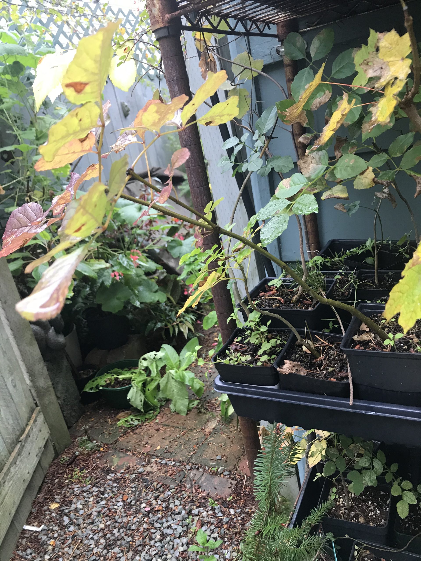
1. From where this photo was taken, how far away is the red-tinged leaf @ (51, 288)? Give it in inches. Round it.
It's 14 in away.
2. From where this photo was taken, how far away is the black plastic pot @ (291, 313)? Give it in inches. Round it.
It's 31 in away.
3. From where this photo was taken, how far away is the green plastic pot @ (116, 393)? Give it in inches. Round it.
It's 69 in away.
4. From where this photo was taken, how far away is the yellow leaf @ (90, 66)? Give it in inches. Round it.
It's 15 in away.
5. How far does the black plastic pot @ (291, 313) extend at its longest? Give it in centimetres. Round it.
14 cm, roughly.
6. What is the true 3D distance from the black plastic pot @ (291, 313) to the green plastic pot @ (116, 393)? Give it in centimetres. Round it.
111 cm
